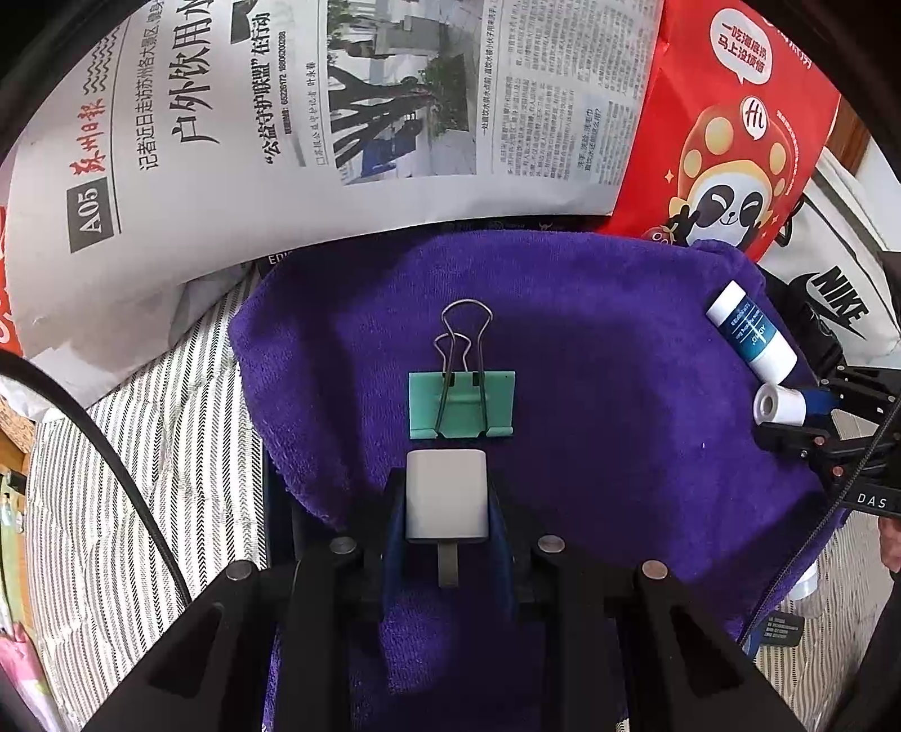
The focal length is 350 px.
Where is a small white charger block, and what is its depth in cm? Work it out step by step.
Position in the image: (447, 490)
Edges: (447, 449), (447, 540)
Apparent size = 540 - 449 = 91 px
Actual size ≈ 2.8 cm
Depth = focal length · actual size / apparent size = 350 · 2.8 / 91 = 10.8 cm
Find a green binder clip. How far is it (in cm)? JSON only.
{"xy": [462, 403], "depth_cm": 13.1}
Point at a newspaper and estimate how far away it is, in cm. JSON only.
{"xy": [337, 113], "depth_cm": 9.2}
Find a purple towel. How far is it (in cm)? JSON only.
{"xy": [619, 366], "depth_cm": 16.1}
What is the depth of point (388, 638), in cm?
9.7
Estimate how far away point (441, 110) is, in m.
0.104
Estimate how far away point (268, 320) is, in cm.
12.2
